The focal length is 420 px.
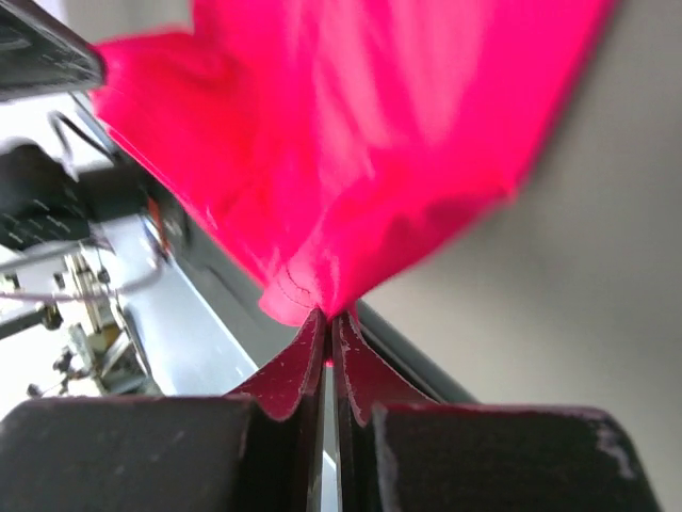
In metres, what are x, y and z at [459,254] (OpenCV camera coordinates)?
(0.048, -0.002, 0.170)

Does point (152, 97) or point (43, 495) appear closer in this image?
point (43, 495)

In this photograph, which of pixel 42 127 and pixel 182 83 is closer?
pixel 182 83

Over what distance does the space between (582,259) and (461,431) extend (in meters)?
0.122

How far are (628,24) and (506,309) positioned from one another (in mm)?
97

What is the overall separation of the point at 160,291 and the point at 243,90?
16.97 inches

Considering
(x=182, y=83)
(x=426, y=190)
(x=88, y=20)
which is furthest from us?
(x=88, y=20)

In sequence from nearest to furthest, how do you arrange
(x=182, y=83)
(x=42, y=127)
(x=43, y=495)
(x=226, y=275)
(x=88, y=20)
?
(x=43, y=495)
(x=182, y=83)
(x=226, y=275)
(x=88, y=20)
(x=42, y=127)

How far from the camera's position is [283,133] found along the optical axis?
0.212 metres

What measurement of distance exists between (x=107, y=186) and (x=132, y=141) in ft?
0.819

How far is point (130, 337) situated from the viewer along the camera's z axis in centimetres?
87.9

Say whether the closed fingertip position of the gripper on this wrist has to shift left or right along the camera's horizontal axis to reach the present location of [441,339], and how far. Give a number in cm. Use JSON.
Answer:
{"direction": "right", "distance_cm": 5.1}

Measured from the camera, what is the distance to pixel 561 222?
0.134m

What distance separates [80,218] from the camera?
1.288ft

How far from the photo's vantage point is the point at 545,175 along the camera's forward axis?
0.437 feet

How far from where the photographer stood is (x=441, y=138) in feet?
0.492

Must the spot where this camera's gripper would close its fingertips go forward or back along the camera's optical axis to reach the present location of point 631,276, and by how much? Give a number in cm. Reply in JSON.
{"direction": "back", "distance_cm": 2.6}

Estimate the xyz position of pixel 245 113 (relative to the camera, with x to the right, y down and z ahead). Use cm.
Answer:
(-4.9, -7.5, 21.5)

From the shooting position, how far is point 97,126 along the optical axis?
54.4 centimetres

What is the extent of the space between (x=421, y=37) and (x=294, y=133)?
0.273 feet

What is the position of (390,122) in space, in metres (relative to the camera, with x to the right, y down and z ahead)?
(0.020, -0.055, 0.166)

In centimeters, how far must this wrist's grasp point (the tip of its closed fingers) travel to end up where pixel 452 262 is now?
5.9

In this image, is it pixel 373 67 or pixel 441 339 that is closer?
pixel 373 67

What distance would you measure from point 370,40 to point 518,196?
0.083 metres

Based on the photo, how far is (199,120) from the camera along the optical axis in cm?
20.7

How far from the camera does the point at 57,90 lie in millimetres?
201

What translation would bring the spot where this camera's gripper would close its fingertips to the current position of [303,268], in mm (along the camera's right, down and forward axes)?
(-10, -17, 6)
